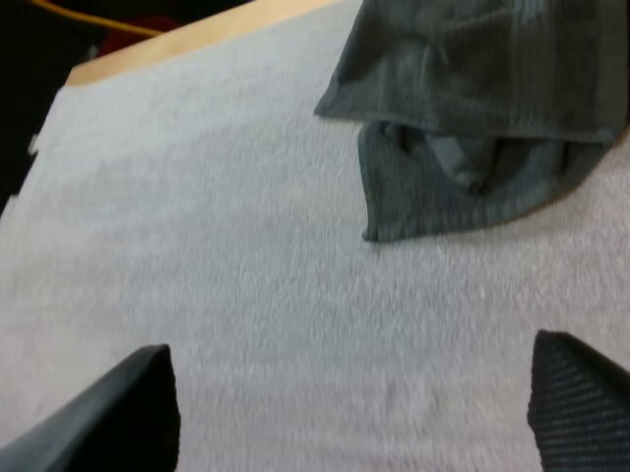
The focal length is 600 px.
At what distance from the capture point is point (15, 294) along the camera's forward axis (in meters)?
0.690

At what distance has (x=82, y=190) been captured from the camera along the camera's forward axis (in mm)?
724

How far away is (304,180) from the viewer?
534 millimetres

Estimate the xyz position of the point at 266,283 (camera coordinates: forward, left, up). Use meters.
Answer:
(0.500, 0.047, -0.032)

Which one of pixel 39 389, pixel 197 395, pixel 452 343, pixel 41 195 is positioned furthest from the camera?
pixel 41 195

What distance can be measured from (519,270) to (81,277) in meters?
0.459

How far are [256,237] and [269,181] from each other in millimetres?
60

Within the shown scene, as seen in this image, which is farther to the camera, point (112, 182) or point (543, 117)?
point (112, 182)

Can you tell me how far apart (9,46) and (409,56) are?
0.960 meters

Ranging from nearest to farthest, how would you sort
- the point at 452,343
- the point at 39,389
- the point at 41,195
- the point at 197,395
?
the point at 452,343
the point at 197,395
the point at 39,389
the point at 41,195

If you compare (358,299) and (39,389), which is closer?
(358,299)

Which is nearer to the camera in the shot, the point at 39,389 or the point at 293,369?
the point at 293,369

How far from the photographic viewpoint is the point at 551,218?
39.4cm

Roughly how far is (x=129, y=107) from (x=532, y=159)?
536 mm

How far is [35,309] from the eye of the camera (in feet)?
2.154

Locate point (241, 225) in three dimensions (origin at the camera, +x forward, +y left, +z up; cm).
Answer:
(55.0, 7.4, 1.8)

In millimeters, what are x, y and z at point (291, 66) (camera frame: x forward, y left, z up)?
(624, 32, 186)

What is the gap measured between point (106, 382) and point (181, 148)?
1.950 ft

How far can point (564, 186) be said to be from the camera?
39.3 cm

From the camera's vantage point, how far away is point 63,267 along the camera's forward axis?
66.6 cm

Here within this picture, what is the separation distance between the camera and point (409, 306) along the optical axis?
419mm

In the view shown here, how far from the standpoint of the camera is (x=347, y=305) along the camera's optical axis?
0.446 metres

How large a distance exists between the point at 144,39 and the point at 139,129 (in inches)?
23.80
